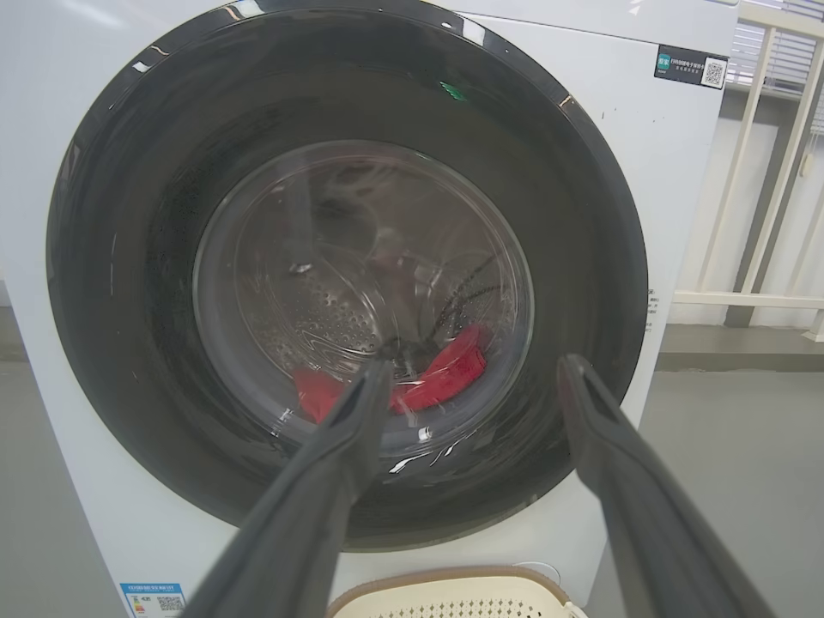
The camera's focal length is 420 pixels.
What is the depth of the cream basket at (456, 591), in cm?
46.6
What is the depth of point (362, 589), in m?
0.457
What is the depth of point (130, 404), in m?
0.332
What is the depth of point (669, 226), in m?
0.380
